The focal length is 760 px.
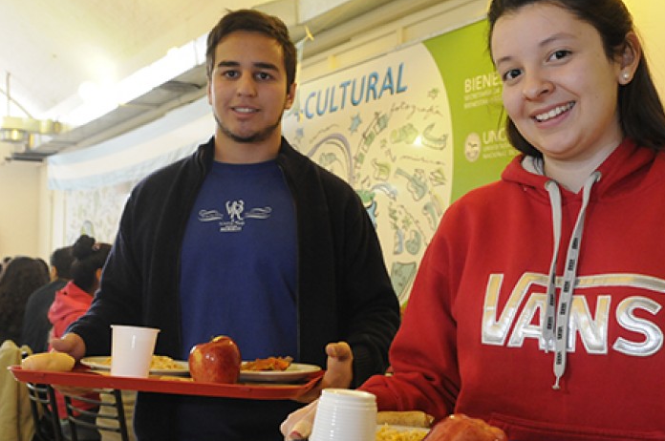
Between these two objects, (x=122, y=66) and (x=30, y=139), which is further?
(x=30, y=139)

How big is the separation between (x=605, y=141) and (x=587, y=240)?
0.17 m

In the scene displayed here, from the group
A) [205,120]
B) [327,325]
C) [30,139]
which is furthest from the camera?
[30,139]

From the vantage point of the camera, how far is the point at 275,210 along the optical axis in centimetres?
189

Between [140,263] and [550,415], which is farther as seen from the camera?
[140,263]

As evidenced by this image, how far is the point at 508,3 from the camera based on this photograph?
1190 mm

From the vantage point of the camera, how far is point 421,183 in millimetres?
4625

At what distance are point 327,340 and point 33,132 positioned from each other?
10807 millimetres

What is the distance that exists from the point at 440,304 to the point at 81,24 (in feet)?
32.4

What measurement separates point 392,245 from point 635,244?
3830 mm

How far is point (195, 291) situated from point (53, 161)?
10550mm

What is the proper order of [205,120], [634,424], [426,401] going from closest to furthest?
[634,424] < [426,401] < [205,120]

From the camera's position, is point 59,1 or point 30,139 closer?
point 59,1

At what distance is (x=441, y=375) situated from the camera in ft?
4.11

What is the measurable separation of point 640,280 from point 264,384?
2.81 ft

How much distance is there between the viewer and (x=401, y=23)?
17.5 feet

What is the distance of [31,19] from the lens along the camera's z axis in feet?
36.0

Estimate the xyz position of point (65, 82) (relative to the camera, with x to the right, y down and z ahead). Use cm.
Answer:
(-423, -219, 1231)

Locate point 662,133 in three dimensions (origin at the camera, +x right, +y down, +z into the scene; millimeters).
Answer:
(515, -136, 1160)

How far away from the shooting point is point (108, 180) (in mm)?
9107

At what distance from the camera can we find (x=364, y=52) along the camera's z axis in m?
5.77

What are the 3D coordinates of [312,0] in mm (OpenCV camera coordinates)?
(-141, -1621, 5609)

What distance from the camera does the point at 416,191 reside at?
4.68 m
